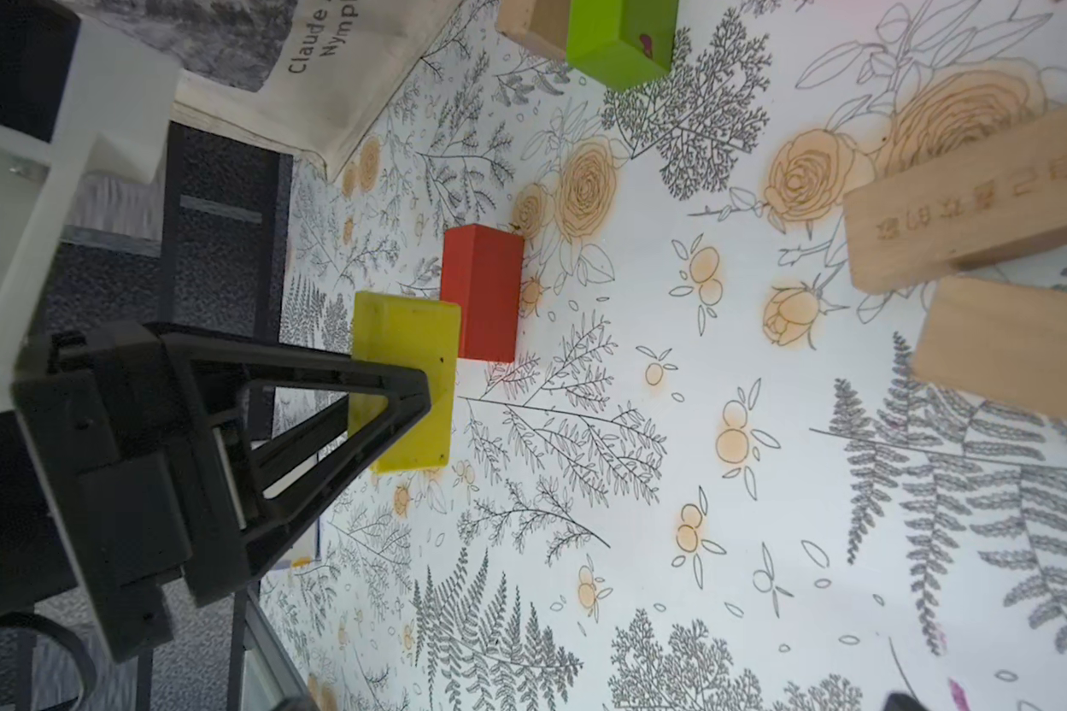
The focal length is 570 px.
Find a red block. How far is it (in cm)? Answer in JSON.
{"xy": [480, 251], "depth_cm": 27.3}
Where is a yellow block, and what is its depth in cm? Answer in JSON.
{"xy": [406, 333], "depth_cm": 20.3}
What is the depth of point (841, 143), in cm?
17.1
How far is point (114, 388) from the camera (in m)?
0.135
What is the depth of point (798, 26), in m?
0.182
